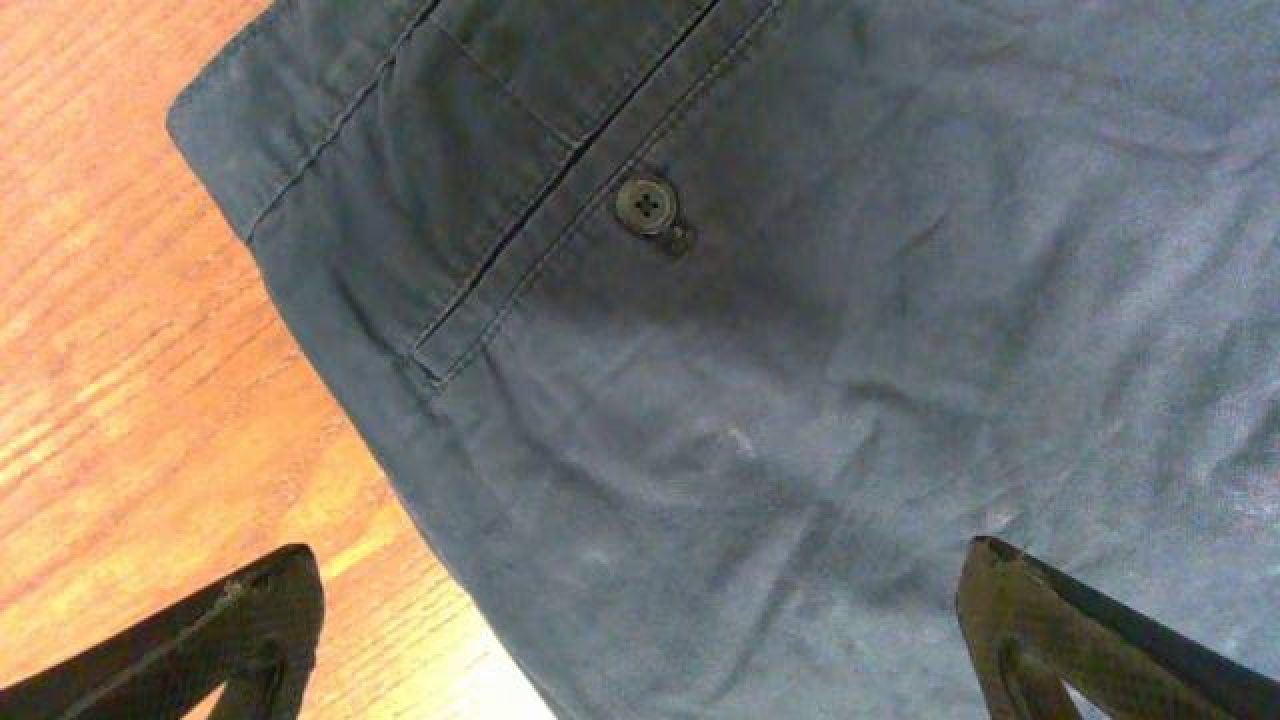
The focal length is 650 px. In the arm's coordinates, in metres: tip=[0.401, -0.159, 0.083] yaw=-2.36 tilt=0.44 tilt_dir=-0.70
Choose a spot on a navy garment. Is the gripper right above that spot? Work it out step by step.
Navy garment: pixel (709, 431)
Where the gripper would land: (647, 496)
Offset right in the image ~ 0.015 m
Offset up in the image ~ 0.017 m
Image right, in the arm's axes = (cos(yaw), sin(yaw)) = (cos(-2.36), sin(-2.36)) = (-0.710, -0.704)
Image up, in the arm's axes = (-sin(yaw), cos(yaw)) = (0.704, -0.710)
Move = offset right * image right + offset up * image up = 0.015 * (-0.710, -0.704) + 0.017 * (0.704, -0.710) = (0.001, -0.023) m
Goal = tip + move = (0.401, -0.159) + (0.001, -0.023) = (0.402, -0.182) m
Distance to move = sqrt(0.001**2 + (-0.023)**2) = 0.023 m
Lined up (within 0.02 m)? 0.023 >= 0.02, so no
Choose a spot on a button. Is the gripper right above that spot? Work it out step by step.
Button: pixel (647, 197)
Where the gripper would land: (647, 496)
Offset right in the image ~ 0.000 m
Offset up in the image ~ 0.076 m
Image right, in the arm's axes = (cos(yaw), sin(yaw)) = (cos(-2.36), sin(-2.36)) = (-0.710, -0.704)
Image up, in the arm's axes = (-sin(yaw), cos(yaw)) = (0.704, -0.710)
Move = offset right * image right + offset up * image up = 0.000 * (-0.710, -0.704) + 0.076 * (0.704, -0.710) = (0.054, -0.054) m
Goal = tip + move = (0.401, -0.159) + (0.054, -0.054) = (0.455, -0.213) m
Distance to move = sqrt(0.054**2 + (-0.054)**2) = 0.076 m
Lined up (within 0.02 m)? 0.076 >= 0.02, so no
